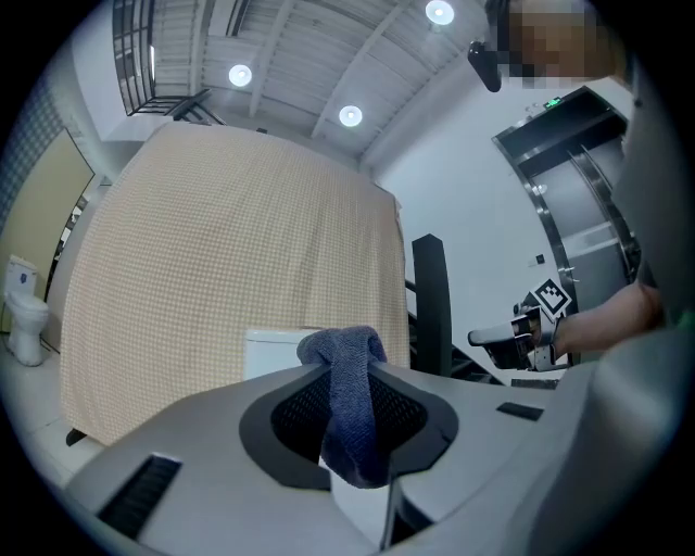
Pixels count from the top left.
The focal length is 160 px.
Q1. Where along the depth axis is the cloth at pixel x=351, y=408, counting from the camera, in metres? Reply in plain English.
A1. The cloth at pixel x=351, y=408 sits 0.086m from the camera.

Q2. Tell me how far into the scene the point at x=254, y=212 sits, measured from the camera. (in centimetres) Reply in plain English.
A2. The point at x=254, y=212 lies at roughly 65.3cm from the camera.

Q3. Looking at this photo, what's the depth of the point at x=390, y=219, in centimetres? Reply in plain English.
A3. Looking through the camera, the point at x=390, y=219 is about 107.9cm away.

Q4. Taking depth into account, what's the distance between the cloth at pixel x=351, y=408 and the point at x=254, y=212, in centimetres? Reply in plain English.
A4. Straight-line distance, the cloth at pixel x=351, y=408 to the point at x=254, y=212: 79.8cm.

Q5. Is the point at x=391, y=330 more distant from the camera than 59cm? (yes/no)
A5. yes

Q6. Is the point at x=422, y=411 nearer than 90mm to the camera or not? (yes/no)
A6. yes

